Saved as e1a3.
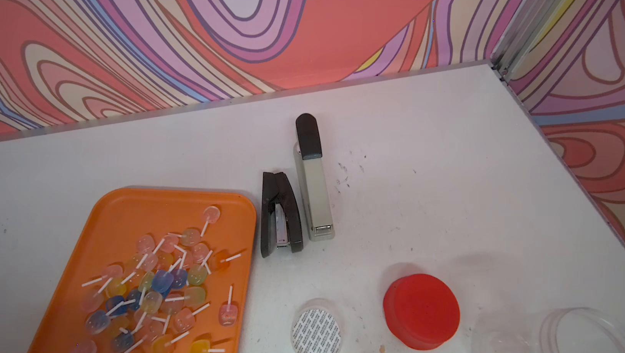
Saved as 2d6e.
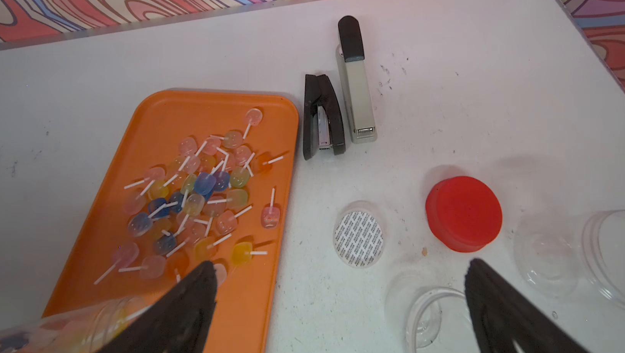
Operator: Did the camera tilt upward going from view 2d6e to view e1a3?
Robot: yes
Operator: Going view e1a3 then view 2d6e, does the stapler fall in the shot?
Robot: no
